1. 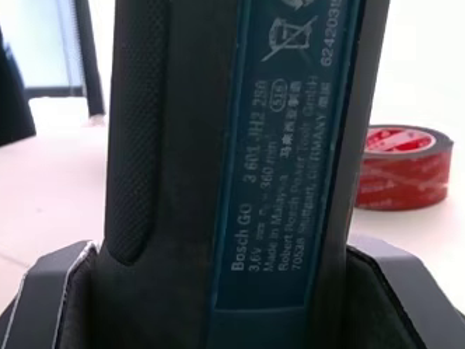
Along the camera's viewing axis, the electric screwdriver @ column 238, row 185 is 6.6 cm out.
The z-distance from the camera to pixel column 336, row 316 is 7.8 cm.
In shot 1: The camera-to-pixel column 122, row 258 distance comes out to 7.1 cm.
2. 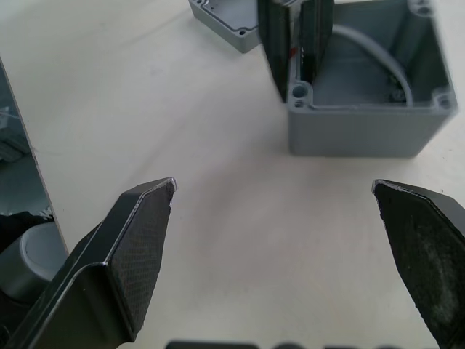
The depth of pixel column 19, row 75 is 26.9 cm.
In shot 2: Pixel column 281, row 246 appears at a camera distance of 14.8 cm.
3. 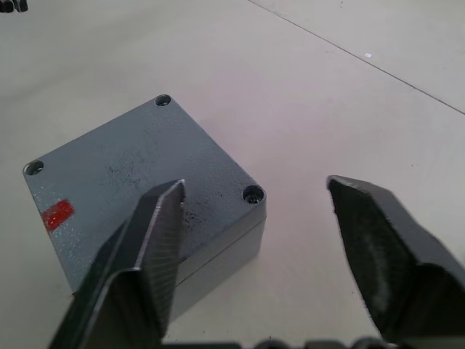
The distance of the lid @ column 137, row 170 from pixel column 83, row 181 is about 2.1 cm.
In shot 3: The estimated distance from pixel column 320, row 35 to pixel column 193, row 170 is 20.9 cm.
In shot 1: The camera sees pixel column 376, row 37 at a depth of 7.0 cm.
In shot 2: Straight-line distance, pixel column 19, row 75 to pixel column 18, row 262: 19.2 cm.
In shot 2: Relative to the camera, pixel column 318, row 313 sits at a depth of 13.1 cm.
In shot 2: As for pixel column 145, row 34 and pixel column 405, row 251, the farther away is pixel column 145, row 34.
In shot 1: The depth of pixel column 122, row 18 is 6.8 cm.
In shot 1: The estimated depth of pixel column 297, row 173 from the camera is 6.8 cm.
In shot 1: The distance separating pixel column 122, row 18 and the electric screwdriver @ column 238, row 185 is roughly 2.5 cm.
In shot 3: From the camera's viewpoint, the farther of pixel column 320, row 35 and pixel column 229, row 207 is pixel column 320, row 35.
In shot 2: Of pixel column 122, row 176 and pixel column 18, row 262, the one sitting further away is pixel column 18, row 262.
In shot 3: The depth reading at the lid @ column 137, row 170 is 11.2 cm.
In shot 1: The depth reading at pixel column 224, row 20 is 6.3 cm.
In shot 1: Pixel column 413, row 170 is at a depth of 50.6 cm.
